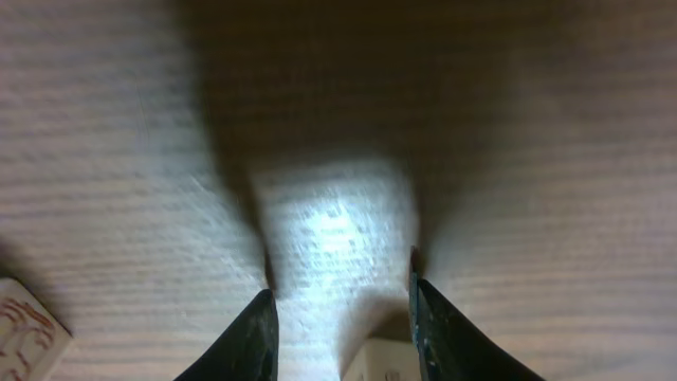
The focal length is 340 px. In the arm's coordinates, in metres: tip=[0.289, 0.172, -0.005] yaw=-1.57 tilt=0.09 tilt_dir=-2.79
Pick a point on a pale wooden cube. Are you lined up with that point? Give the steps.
Pale wooden cube: pixel (36, 340)
Where the gripper would land: (333, 292)
Offset right in the image: about -0.084 m
Offset up in the image: about -0.009 m
Image right, in the arm's axes = (cos(yaw), sin(yaw)) = (cos(-1.57), sin(-1.57)) = (0.001, -1.000)
Image up, in the arm's axes = (-sin(yaw), cos(yaw)) = (1.000, 0.001)
Move = offset right * image right + offset up * image up = -0.084 * (0.001, -1.000) + (-0.009) * (1.000, 0.001) = (-0.009, 0.084) m
New position = tip + move = (0.289, 0.172) + (-0.009, 0.084) = (0.280, 0.256) m
Distance to move = sqrt((-0.009)^2 + 0.084^2) = 0.084 m
Lined up (within 0.02 m)? 0.084 >= 0.02, so no
